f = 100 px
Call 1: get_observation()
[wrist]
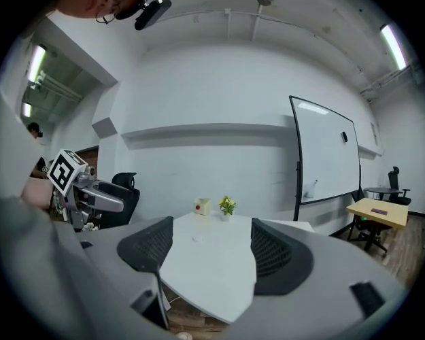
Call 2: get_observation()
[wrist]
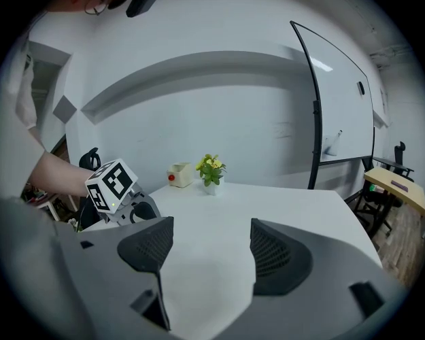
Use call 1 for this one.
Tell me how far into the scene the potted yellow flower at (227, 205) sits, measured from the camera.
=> 60 cm.
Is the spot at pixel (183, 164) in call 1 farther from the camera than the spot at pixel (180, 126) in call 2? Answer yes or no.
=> Yes.
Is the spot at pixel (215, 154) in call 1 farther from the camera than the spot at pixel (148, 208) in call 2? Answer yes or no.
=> Yes.
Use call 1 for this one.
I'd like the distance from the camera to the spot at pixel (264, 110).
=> 81 cm.
